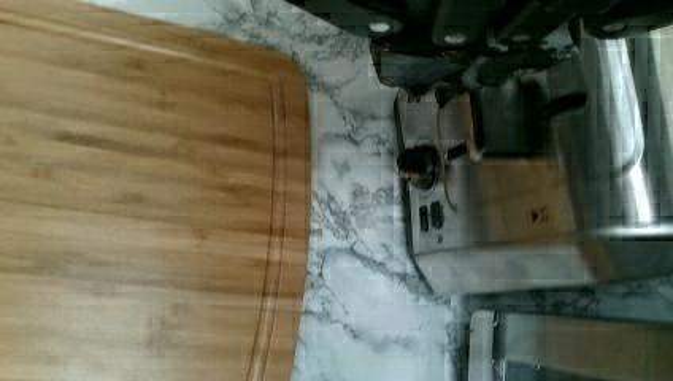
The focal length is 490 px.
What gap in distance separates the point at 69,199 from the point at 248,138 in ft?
0.347

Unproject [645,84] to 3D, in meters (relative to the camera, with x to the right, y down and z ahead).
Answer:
(0.121, -0.040, 0.197)

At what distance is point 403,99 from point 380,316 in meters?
0.150

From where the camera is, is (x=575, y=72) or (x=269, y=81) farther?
(x=269, y=81)

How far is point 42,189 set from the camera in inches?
10.52

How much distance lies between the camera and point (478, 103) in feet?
0.690

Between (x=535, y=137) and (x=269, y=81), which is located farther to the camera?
(x=269, y=81)

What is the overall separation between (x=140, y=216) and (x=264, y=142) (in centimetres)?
8.6

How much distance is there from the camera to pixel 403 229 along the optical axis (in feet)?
1.161

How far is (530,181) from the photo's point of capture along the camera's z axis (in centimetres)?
22.2

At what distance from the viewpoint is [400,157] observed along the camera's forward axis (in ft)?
1.004

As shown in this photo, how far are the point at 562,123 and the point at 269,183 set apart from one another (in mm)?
175

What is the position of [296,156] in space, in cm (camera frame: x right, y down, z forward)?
(-3.1, -1.9, 31.9)

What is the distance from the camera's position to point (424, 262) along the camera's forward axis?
313mm

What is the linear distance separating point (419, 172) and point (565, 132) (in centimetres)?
10.4

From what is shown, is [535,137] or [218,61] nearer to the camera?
[535,137]

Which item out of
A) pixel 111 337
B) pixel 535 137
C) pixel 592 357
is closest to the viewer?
pixel 535 137

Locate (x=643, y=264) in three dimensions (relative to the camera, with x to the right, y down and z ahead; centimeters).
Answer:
(12.0, 3.2, 19.6)

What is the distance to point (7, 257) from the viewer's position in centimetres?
25.6

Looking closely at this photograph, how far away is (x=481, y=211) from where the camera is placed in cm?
25.5

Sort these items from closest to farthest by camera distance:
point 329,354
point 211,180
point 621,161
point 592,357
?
point 621,161
point 592,357
point 211,180
point 329,354

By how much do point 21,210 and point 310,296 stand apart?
173 mm

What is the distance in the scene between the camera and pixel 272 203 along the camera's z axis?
0.308m
